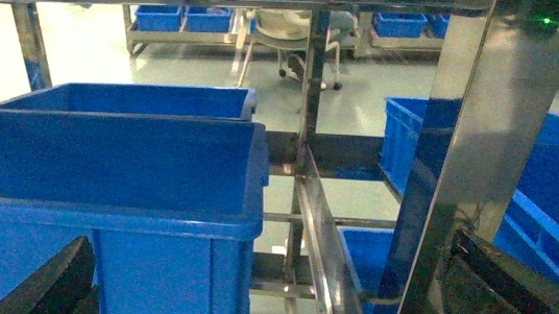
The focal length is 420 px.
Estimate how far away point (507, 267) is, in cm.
8.1
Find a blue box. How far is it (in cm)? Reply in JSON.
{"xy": [117, 99], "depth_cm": 101.7}
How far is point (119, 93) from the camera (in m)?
1.015
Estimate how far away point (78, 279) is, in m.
0.091
